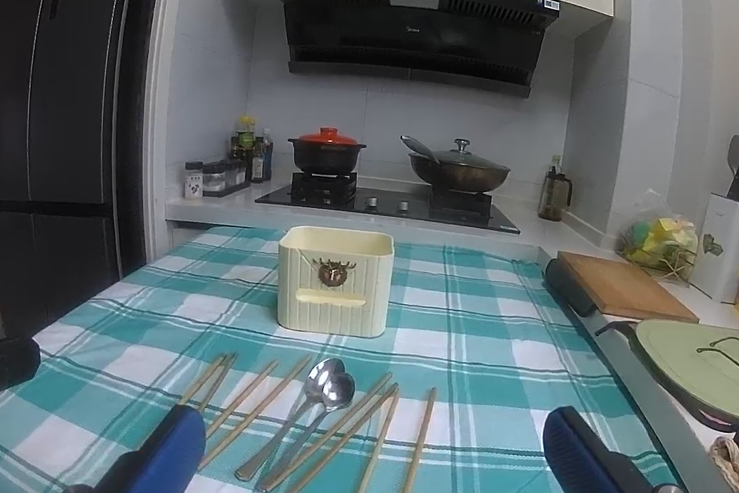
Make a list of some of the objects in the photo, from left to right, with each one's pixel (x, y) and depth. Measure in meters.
metal spoon: [313, 386]; 0.440 m
black pot with red lid: [326, 152]; 1.166 m
cream plastic container: [331, 281]; 0.544 m
metal spoon: [339, 392]; 0.431 m
wooden cutting board: [620, 287]; 0.655 m

